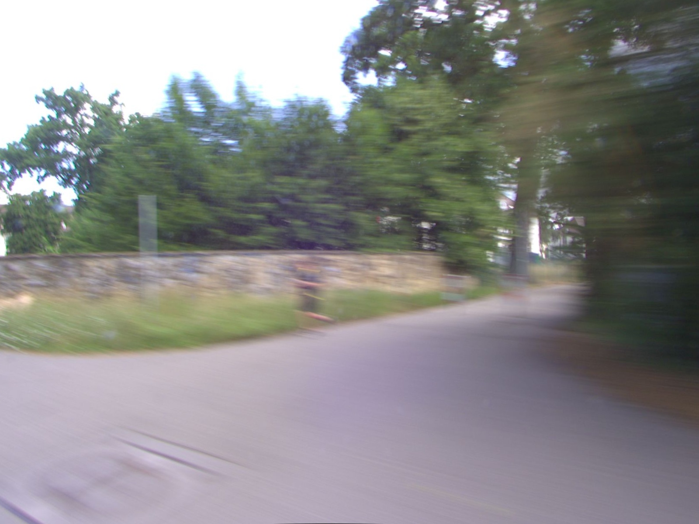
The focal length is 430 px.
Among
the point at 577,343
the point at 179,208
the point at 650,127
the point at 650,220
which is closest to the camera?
the point at 650,127

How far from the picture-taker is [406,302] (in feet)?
41.3

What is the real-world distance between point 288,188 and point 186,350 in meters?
7.75

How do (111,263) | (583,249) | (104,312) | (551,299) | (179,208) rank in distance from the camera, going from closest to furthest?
1. (104,312)
2. (583,249)
3. (111,263)
4. (179,208)
5. (551,299)

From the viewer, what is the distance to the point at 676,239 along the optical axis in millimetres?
4043

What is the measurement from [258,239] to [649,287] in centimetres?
1056

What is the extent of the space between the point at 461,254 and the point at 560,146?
12.4m

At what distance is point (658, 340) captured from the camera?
18.4 ft

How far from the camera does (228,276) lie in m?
13.2

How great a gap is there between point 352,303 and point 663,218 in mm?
7343

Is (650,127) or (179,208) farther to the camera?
(179,208)

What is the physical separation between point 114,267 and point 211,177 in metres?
4.20

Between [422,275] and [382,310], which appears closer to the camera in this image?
[382,310]

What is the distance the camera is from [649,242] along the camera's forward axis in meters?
4.87

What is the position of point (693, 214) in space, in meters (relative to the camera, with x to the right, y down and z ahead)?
(2.91, -0.39, 3.81)

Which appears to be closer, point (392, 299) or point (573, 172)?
point (573, 172)

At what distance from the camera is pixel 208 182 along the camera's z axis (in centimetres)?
1344

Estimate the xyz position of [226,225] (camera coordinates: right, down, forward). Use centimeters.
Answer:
(-447, -128, 1527)

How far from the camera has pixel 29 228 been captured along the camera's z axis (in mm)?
73630

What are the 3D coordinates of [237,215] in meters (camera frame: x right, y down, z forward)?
(-3.75, -1.47, 14.06)

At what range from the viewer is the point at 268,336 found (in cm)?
851

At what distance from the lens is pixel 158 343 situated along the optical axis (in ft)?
25.0

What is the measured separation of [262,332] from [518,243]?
21808 millimetres
